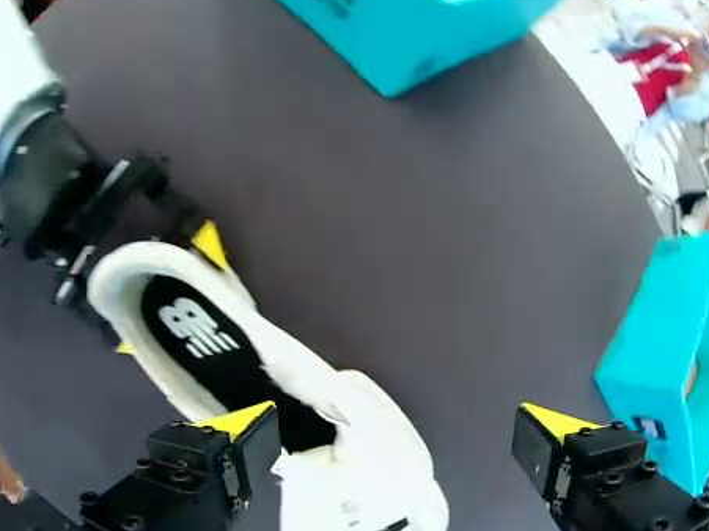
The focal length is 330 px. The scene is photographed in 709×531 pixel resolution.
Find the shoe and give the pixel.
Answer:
(345,484)

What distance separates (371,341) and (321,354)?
0.045 m

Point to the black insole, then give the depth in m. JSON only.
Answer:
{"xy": [195, 335], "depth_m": 0.219}

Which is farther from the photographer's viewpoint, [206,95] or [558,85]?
[558,85]

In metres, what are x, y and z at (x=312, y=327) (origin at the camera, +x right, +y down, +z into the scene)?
(-0.036, 0.051, 0.273)

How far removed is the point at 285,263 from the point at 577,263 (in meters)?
0.335

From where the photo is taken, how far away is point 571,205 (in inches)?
13.64

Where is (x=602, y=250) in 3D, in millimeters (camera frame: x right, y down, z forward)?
(329, -26, 352)

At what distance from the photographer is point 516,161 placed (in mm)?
334

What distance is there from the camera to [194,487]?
0.180 feet

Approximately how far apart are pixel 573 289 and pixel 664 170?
2416mm

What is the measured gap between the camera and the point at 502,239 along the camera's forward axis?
0.318 metres

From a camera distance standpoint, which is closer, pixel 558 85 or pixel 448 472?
pixel 448 472

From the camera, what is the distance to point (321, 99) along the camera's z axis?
0.295m

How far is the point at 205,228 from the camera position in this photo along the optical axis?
22.2 cm

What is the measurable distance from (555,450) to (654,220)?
1.922 feet

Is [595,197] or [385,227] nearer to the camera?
[385,227]

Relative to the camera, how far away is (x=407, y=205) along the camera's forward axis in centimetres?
30.1

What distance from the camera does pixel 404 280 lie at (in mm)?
293
